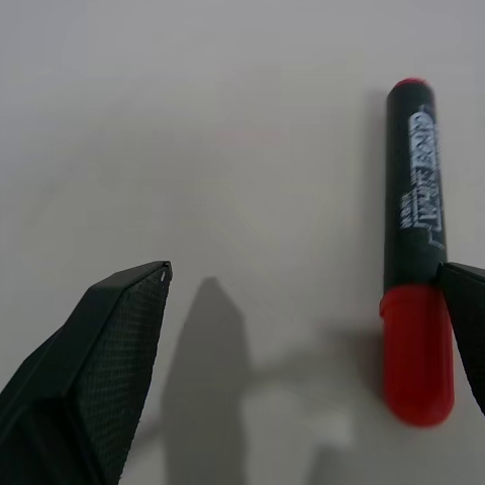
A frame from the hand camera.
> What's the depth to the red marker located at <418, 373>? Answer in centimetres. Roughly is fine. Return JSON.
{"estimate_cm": 9}
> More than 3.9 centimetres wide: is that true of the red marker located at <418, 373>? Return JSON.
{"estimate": false}
